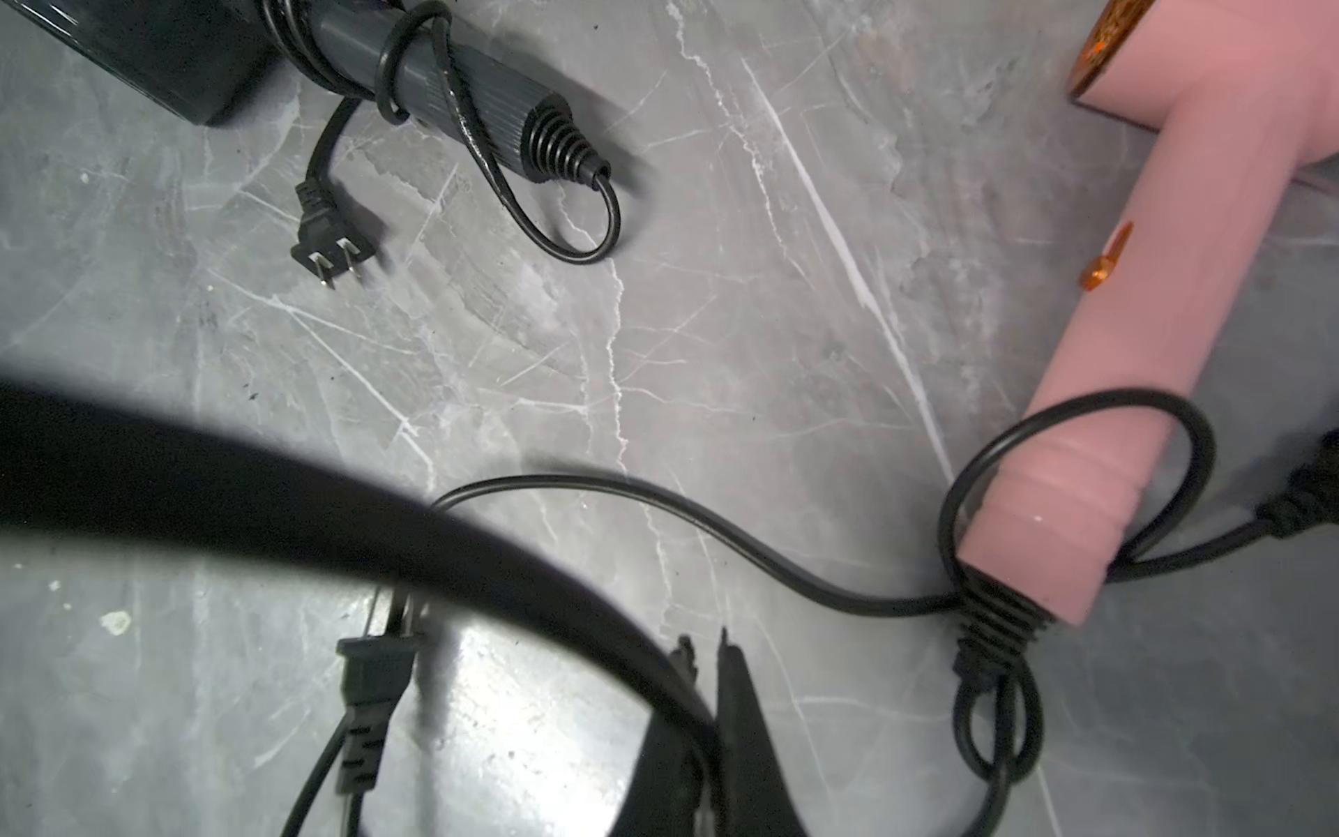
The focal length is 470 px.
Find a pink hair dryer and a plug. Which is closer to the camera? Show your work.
Pink hair dryer: pixel (1215, 71), depth ≈ 14.1 cm
Plug: pixel (332, 248), depth ≈ 20.5 cm
Compare the depths: 14.1 < 20.5
Answer: pink hair dryer
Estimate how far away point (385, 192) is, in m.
0.222
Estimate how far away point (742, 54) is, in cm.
21.6
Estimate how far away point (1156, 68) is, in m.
0.152
